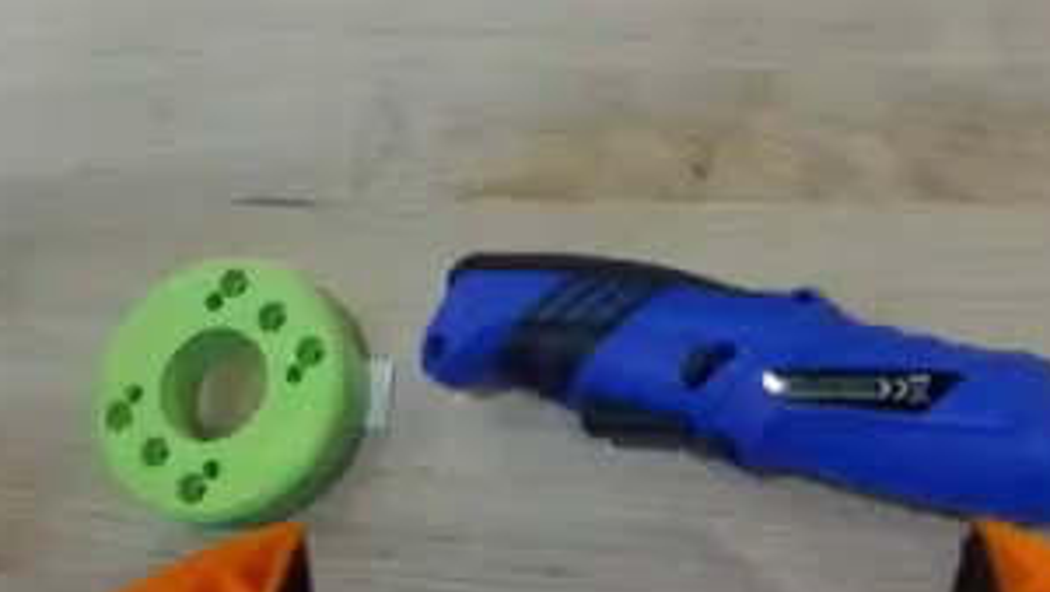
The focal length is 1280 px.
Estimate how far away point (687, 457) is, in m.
0.398
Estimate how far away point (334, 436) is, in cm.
40.8
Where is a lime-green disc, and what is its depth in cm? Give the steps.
Position in the image: (211, 474)
Edge pixels: (99, 392), (365, 392)
Size in the image = 365 - 99 = 266 px
Actual size ~ 9.0 cm
Distance = focal length * actual size / size in the image = 1280 * 9.0 / 266 = 43.3 cm
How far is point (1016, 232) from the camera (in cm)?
39.1
